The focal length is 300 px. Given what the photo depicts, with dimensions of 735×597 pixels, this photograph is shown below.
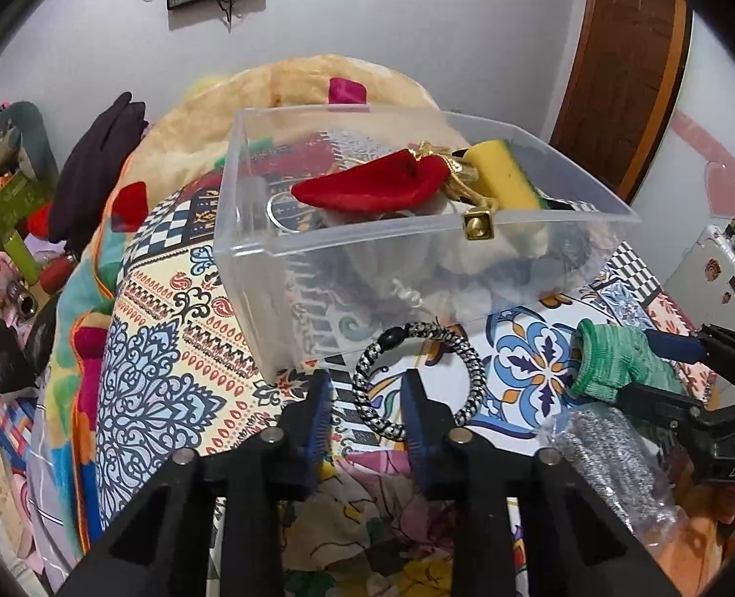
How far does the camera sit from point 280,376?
129 mm

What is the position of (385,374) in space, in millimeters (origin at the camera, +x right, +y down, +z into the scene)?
(8, 35, 135)

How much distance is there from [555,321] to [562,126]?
2.231m

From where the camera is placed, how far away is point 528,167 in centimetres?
23.6

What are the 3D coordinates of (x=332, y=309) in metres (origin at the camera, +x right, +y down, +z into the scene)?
(-0.012, 0.004, 0.105)

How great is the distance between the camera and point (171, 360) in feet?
0.410

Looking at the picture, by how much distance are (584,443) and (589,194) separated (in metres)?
0.188

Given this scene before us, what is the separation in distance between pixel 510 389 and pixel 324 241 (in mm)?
118

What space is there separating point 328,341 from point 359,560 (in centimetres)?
8.6

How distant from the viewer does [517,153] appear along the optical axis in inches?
9.51

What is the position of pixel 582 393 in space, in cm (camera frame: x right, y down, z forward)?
(11.0, 4.8, 11.8)

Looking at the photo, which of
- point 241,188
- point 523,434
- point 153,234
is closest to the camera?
point 241,188

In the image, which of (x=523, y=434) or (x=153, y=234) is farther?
(x=153, y=234)

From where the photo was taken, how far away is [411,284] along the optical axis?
0.109 m

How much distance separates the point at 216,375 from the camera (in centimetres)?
12.4

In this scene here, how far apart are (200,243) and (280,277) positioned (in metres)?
0.139

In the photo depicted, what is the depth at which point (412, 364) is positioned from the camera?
140 millimetres

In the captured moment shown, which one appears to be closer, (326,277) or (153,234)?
(326,277)

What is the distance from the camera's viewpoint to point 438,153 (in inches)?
5.66

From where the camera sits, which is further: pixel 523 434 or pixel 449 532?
pixel 523 434

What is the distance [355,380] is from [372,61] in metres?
1.517

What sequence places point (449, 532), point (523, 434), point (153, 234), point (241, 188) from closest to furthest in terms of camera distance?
1. point (449, 532)
2. point (241, 188)
3. point (523, 434)
4. point (153, 234)

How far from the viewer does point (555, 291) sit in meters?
0.176
